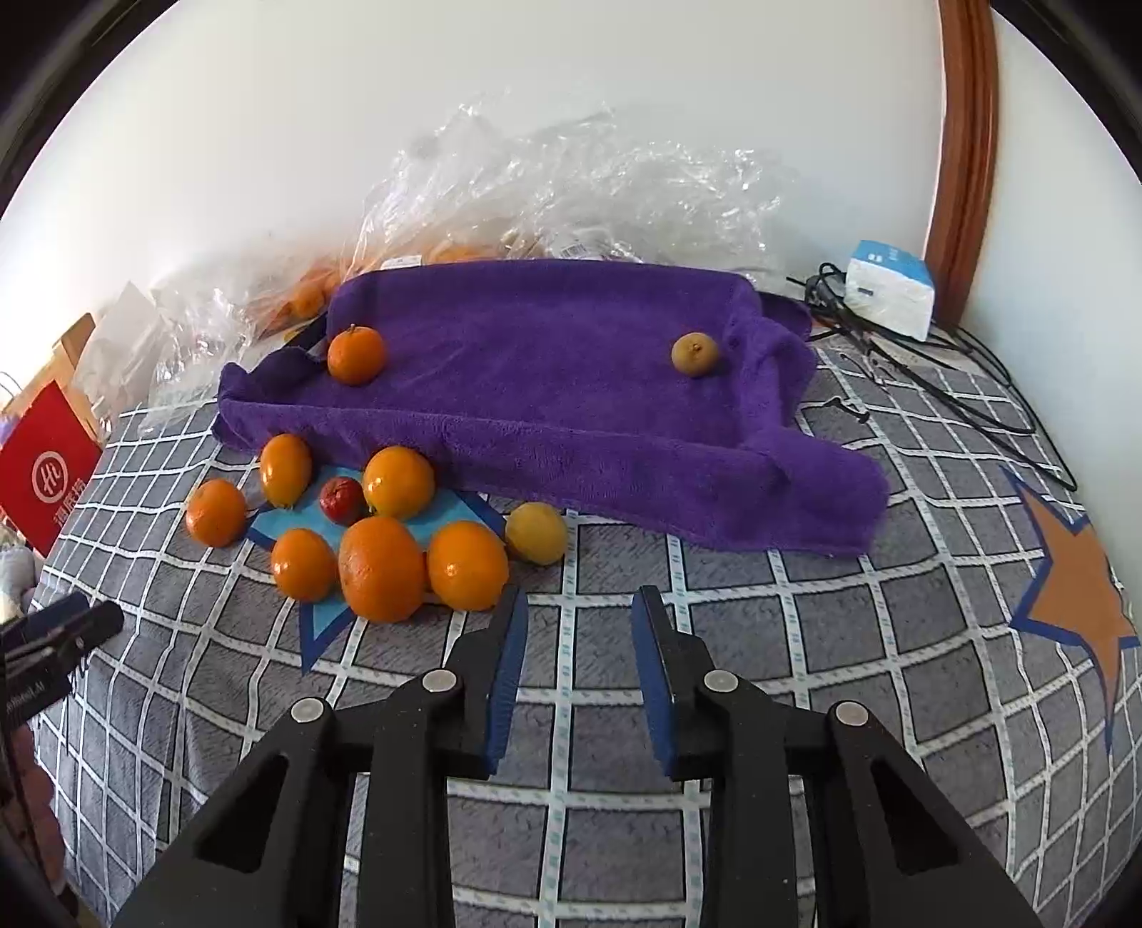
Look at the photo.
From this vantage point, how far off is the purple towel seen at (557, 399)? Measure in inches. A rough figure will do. 10
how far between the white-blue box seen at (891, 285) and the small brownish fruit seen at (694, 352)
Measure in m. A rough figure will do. 0.24
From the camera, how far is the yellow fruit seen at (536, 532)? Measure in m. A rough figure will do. 0.17
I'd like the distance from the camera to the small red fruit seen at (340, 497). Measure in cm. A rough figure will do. 19
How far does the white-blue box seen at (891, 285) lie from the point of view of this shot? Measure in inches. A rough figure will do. 11
